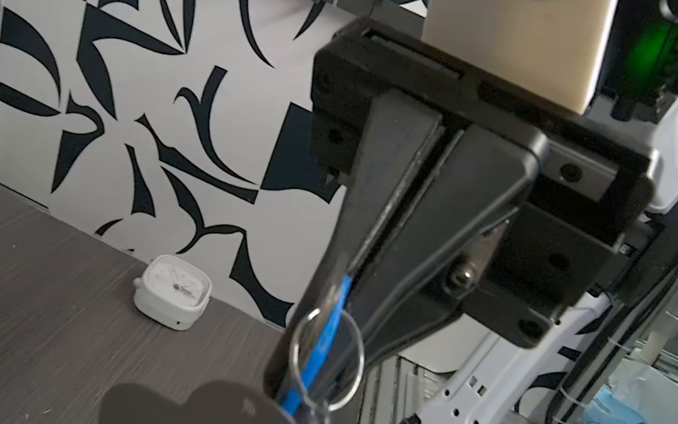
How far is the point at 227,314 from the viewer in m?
0.747

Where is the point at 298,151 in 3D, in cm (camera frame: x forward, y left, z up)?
(74.8, 6.0, 8.3)

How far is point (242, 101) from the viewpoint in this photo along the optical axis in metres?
0.739

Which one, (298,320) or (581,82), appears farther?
(581,82)

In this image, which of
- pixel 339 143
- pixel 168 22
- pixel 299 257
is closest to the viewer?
pixel 339 143

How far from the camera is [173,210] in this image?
0.813 m

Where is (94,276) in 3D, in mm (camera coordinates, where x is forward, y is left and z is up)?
(702, 342, -84)

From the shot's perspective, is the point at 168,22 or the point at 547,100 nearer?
the point at 547,100

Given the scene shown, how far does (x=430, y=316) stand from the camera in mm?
156

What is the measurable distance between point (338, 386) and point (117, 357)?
0.564 metres

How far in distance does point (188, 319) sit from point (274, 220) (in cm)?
19.5

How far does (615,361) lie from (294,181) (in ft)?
1.697

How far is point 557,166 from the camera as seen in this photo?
0.145 m

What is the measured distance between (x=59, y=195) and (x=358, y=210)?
85.6cm

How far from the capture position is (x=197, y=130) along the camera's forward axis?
2.505ft

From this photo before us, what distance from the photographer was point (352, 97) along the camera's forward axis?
15.4 centimetres

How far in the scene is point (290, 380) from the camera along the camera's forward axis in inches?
4.32

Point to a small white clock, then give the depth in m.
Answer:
(172, 294), 0.676 m
